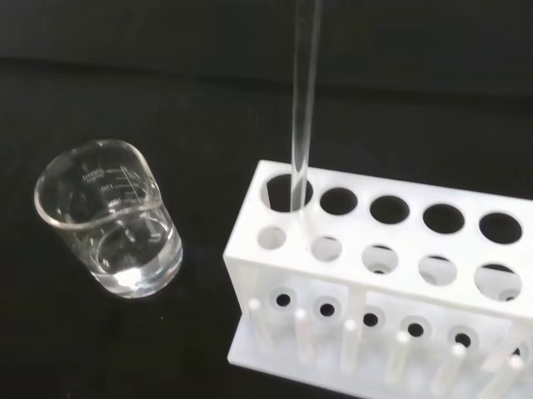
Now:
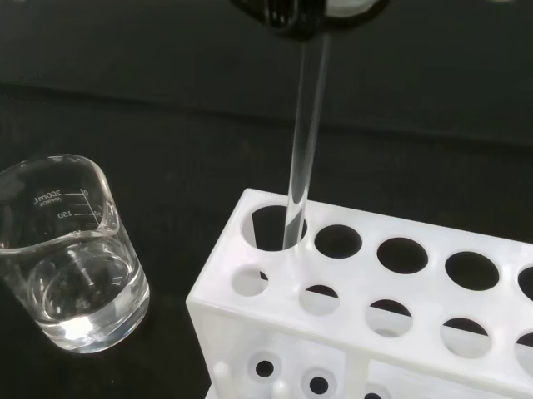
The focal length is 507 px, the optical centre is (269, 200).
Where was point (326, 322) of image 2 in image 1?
[332, 266]
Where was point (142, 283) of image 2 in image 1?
[176, 238]
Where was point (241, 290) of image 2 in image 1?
[264, 245]
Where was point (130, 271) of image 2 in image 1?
[166, 229]
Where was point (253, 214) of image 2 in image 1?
[267, 183]
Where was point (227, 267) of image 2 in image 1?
[252, 227]
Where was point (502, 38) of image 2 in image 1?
out of view
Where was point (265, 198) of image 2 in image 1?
[276, 168]
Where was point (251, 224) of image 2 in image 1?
[266, 191]
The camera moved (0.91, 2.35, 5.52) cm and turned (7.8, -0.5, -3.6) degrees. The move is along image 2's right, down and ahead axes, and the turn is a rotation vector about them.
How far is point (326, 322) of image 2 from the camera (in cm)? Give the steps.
Same point in image 1: (332, 266)
Lens distortion: small
Without the rotation = (332, 266) rotated by (-7.8, 0.5, 3.6) degrees = (332, 342)
Disparity in y = 342 - 322 = 20 px
Pixels from centre = 342 - 200 = 142 px
Depth = (focal length * move down - pixels from centre * move ahead) / disparity = (507 * 2.35 - 142 * 5.52) / 20 = (1191.45 - 783.84) / 20 = 407.61 / 20 = 20.4 cm
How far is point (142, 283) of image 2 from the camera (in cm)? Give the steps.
Same point in image 1: (176, 238)
Lens distortion: small
Without the rotation = (176, 238) rotated by (-7.8, 0.5, 3.6) degrees = (174, 302)
Disparity in x = 174 - 142 = 32 px
Pixels from centre = 174 - 269 = -95 px
Depth = (focal length * move right - pixels from centre * move ahead) / disparity = (507 * 0.91 - (-95) * 5.52) / 32 = (461.37 - (-524.4)) / 32 = 985.77 / 32 = 30.8 cm
